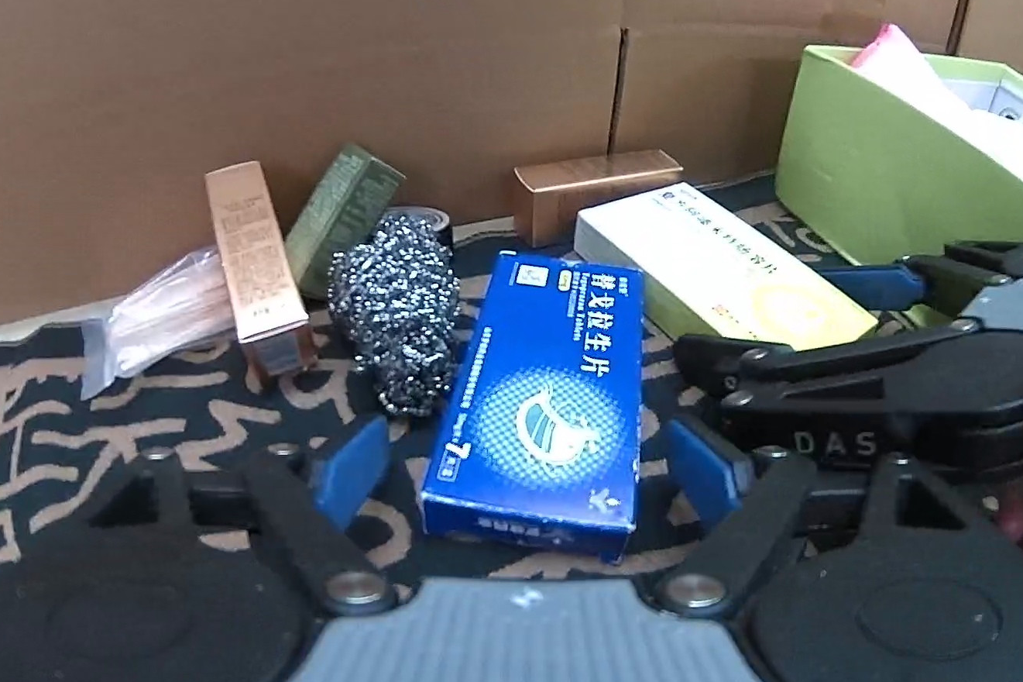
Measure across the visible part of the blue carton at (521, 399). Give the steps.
True size ≈ 5.4 cm
Opposite edges: (453, 389), (639, 418)
Size in pixels = √((639 − 453)² + (418 − 389)²) = 188 px
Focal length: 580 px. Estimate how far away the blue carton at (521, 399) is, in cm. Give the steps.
Depth = focal length × true size ÷ size in pixels = 580 × 5.4 ÷ 188 = 16.7 cm
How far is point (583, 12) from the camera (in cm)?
23.7
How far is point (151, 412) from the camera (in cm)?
17.5
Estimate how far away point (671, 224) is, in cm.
24.0
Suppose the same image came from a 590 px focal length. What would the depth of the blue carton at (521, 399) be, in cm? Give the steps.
Depth = focal length × true size ÷ size in pixels = 590 × 5.4 ÷ 188 = 16.9 cm
